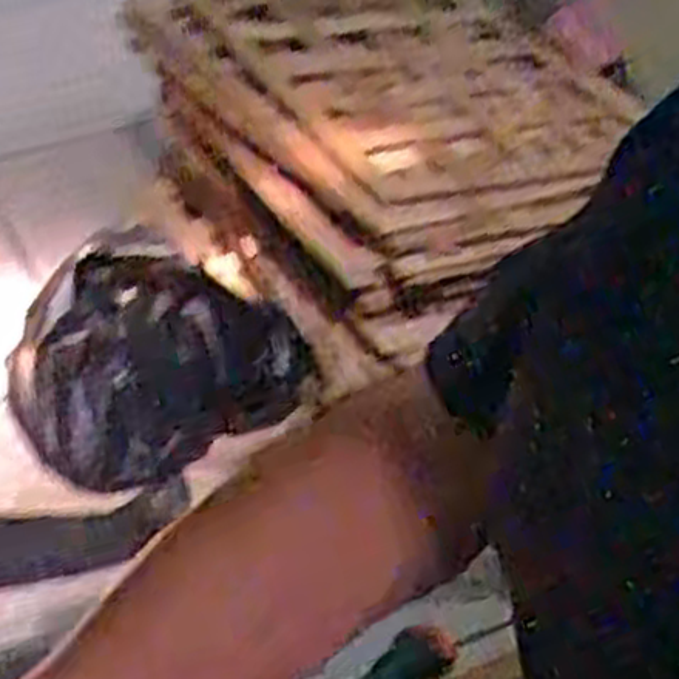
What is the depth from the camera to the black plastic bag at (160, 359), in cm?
78.5
